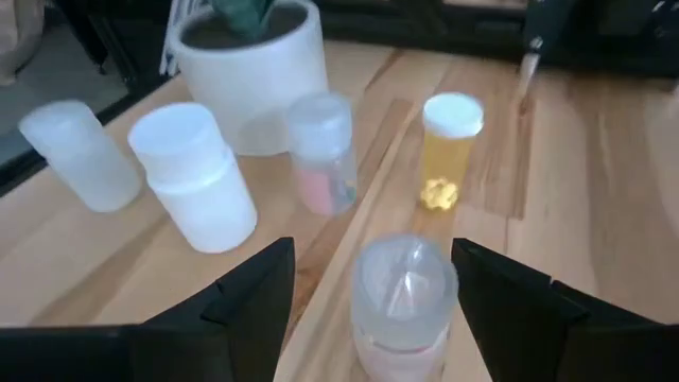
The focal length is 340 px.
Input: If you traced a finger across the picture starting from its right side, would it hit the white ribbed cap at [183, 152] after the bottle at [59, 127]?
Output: no
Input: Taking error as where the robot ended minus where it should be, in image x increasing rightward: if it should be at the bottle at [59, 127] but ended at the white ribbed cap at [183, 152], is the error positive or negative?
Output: positive
